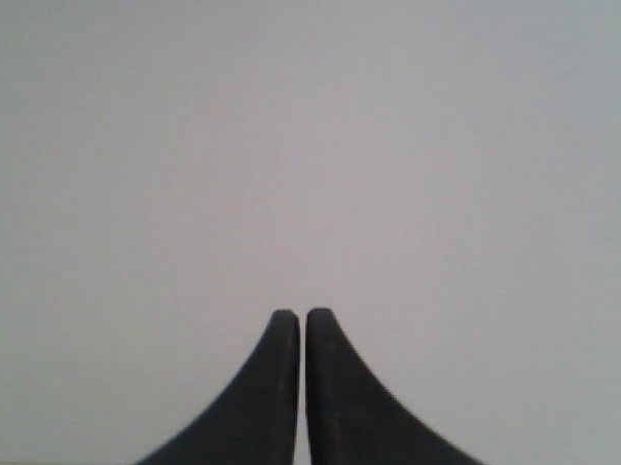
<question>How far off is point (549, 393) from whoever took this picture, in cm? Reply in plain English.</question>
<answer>The range from the camera to point (549, 393) is 71.7 cm.</answer>
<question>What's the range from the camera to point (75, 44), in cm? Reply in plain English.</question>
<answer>From the lens, point (75, 44) is about 73.3 cm away.</answer>
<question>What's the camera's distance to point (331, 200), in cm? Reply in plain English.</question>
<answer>The range from the camera to point (331, 200) is 72.3 cm.</answer>
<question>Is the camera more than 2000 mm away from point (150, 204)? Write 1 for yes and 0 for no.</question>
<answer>0</answer>
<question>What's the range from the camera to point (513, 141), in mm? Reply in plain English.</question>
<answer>Point (513, 141) appears at a camera distance of 696 mm.</answer>
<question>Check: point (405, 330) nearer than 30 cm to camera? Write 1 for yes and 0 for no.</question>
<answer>0</answer>
